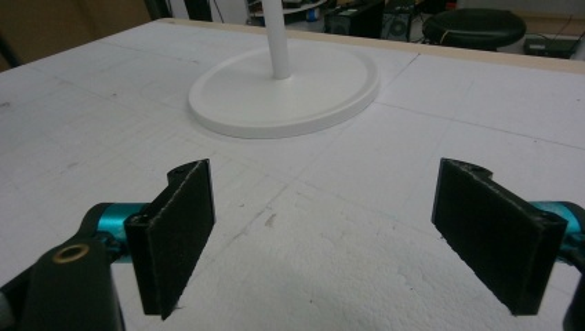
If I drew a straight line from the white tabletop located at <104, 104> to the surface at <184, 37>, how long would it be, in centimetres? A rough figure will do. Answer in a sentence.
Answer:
The actual distance between the white tabletop located at <104, 104> and the surface at <184, 37> is close to 24 centimeters.
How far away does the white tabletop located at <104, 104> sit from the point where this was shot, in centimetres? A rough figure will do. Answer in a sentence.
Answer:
The white tabletop located at <104, 104> has a depth from the camera of 36 centimeters.
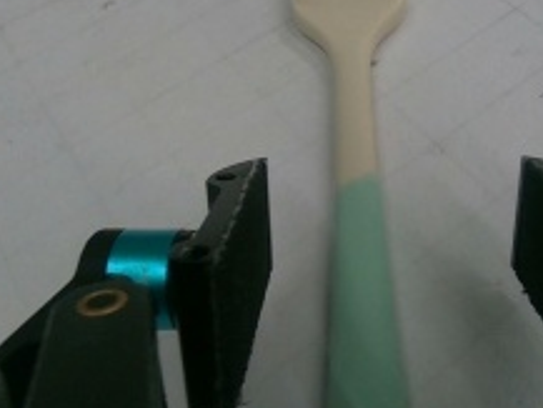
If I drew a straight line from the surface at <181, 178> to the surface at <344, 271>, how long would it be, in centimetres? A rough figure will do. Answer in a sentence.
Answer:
The actual distance between the surface at <181, 178> and the surface at <344, 271> is close to 5 centimeters.
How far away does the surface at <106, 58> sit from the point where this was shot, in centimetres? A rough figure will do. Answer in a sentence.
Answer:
The surface at <106, 58> has a depth from the camera of 16 centimeters.
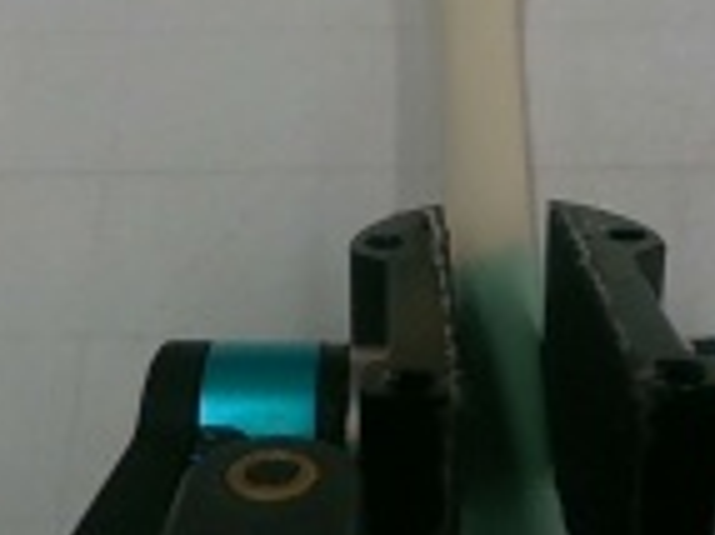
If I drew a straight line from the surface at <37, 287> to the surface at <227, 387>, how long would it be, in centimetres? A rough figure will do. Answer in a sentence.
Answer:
The actual distance between the surface at <37, 287> and the surface at <227, 387> is close to 4 centimeters.
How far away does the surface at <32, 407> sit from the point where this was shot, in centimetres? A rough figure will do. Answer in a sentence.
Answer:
The surface at <32, 407> has a depth from the camera of 11 centimeters.
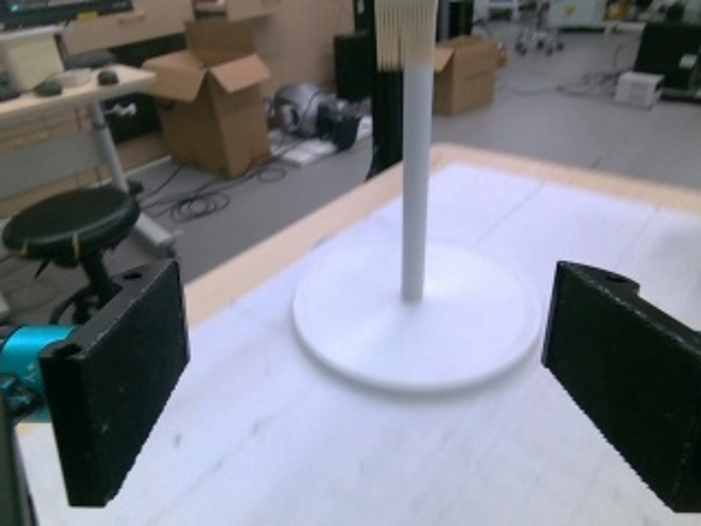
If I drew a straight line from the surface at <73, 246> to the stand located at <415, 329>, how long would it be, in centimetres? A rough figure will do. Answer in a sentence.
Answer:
The actual distance between the surface at <73, 246> and the stand located at <415, 329> is close to 91 centimeters.
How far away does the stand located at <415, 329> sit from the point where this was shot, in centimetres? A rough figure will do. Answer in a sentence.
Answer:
The stand located at <415, 329> has a depth from the camera of 39 centimeters.
